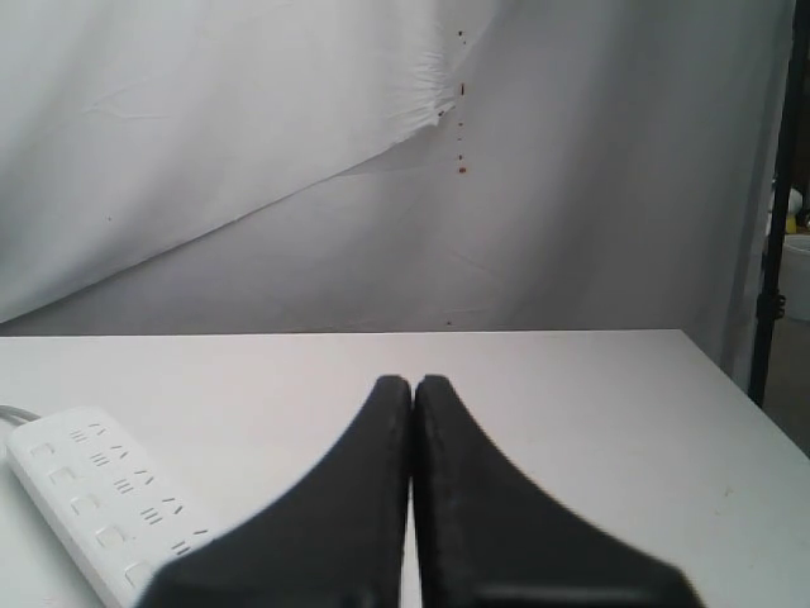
<question>My fingers vs the power strip located at x=122, y=519: how far apart, left to right?
A: right: 7.0 inches B: left: 7.0 inches</question>
<answer>B</answer>
<question>Do the fingers need to come up or go down in the wrist cam's view to aim at the power strip located at x=122, y=519?
A: up B: down</question>
<answer>B</answer>
<question>Given the gripper's current pointing direction, how far ahead of the fingertips is the power strip located at x=122, y=519?
A: 28.9 inches B: 8.7 inches C: 52.6 inches D: 15.9 inches</question>
<answer>B</answer>
